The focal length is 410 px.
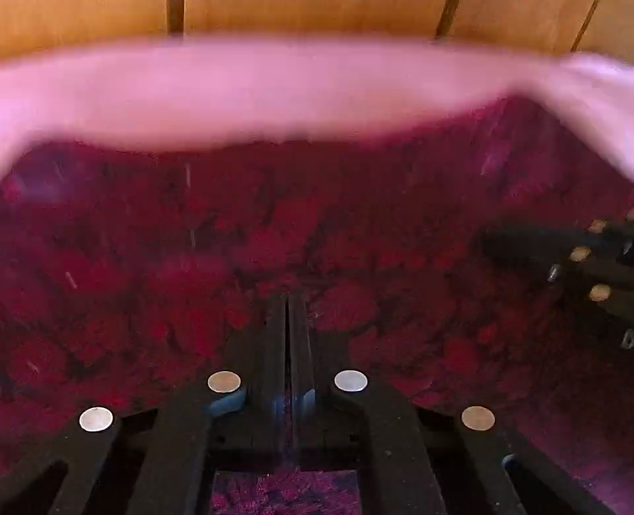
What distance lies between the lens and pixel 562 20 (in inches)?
21.21

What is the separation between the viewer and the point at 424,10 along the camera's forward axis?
0.472 metres

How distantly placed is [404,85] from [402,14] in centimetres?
17.6

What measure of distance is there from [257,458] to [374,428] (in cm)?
2.2

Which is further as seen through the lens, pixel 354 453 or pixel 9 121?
pixel 9 121

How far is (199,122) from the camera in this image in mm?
293

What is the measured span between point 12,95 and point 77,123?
0.093 metres

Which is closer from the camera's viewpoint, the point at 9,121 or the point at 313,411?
the point at 313,411

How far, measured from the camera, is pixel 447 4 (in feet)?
1.547

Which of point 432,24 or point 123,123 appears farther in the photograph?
point 432,24

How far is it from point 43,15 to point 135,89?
17.8 cm

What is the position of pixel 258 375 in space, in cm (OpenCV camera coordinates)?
(-1.2, 2.6, 8.5)

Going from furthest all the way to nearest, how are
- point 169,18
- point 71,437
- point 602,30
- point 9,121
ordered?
point 602,30, point 169,18, point 9,121, point 71,437

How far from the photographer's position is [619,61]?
0.663 meters

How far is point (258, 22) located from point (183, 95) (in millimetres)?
186

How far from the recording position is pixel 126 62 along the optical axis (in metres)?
0.320

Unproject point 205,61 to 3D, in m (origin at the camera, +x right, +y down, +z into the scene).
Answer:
(-0.104, -0.182, 0.339)

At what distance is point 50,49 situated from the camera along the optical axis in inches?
13.42

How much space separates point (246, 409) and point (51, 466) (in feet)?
0.131

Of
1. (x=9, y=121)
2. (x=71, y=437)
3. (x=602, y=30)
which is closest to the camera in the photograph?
(x=71, y=437)

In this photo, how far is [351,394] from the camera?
78 millimetres

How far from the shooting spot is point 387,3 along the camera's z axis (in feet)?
1.475

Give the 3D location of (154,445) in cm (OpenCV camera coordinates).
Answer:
(-2.7, 3.4, 6.2)
